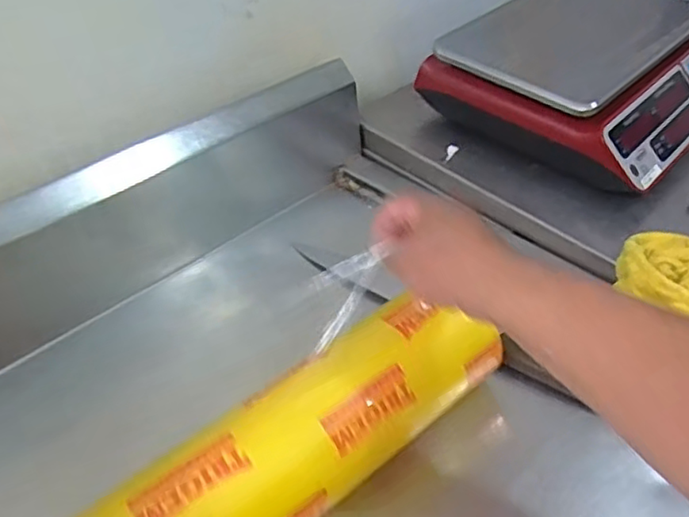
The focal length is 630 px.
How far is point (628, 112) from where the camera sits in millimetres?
660

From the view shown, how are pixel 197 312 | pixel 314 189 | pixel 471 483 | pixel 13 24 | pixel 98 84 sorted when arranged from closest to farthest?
pixel 471 483 < pixel 13 24 < pixel 98 84 < pixel 197 312 < pixel 314 189

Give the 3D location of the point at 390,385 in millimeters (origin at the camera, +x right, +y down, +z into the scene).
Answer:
(37, 101, 497)

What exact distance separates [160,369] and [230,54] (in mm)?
351

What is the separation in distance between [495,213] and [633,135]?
177mm

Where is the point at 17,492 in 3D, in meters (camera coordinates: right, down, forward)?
(-0.281, 0.203, 0.592)

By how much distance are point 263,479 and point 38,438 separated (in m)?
0.28

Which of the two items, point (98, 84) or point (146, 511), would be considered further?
point (98, 84)

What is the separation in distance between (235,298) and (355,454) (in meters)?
0.30

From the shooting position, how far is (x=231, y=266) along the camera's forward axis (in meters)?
0.76

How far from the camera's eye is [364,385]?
493 millimetres

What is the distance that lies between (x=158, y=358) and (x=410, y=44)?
558 mm

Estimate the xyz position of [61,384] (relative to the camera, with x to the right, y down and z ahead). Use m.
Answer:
(-0.269, 0.121, 0.646)

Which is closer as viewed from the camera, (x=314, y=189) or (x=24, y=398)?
(x=24, y=398)

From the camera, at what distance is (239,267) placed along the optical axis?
29.81 inches

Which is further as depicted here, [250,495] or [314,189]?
[314,189]

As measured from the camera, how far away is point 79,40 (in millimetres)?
630

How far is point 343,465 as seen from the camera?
1.562 feet

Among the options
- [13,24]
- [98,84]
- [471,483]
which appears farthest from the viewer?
[98,84]

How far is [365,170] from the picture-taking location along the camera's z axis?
2.720 ft

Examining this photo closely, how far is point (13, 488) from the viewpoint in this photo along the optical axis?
1.940 feet

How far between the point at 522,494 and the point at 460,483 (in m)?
0.05

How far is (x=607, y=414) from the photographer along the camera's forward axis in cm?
35.6
